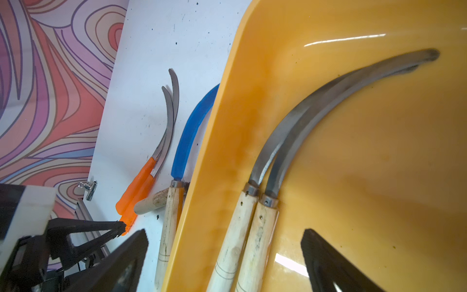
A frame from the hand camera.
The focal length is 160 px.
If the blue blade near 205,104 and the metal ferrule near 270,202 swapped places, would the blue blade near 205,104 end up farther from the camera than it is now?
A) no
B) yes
A)
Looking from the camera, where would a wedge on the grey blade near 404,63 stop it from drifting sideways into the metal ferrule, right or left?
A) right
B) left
B)
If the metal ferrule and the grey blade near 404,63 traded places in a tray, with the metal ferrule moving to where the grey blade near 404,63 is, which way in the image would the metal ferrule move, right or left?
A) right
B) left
A)
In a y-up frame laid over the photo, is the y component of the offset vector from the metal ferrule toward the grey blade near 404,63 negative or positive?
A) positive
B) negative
A)
